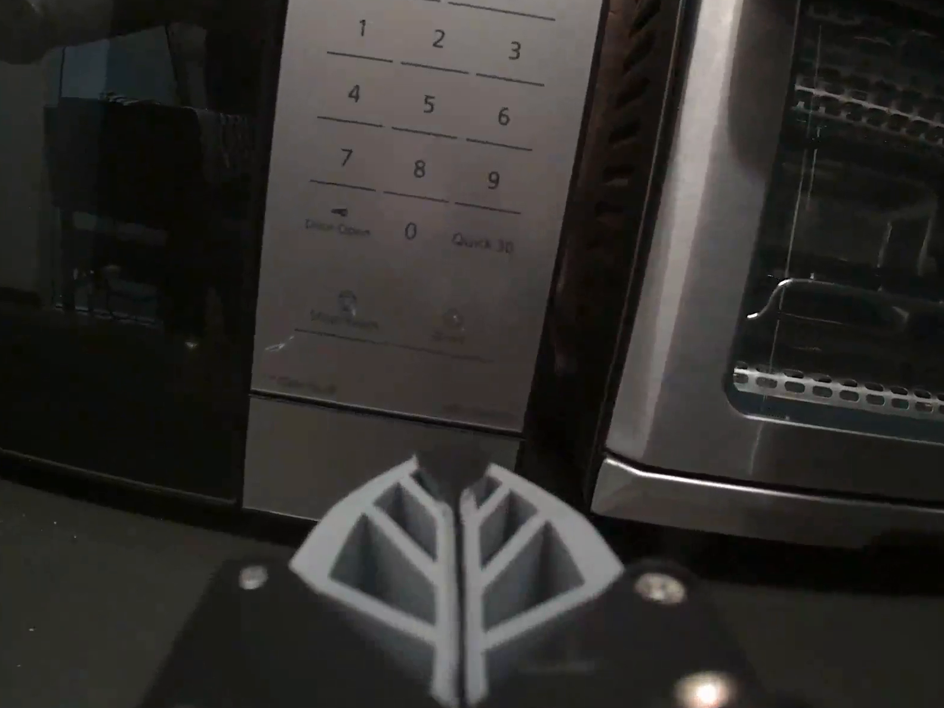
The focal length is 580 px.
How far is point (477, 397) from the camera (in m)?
0.175
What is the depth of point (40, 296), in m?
0.173
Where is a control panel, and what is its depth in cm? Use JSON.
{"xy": [425, 53], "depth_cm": 15.4}
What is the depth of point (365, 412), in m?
0.178
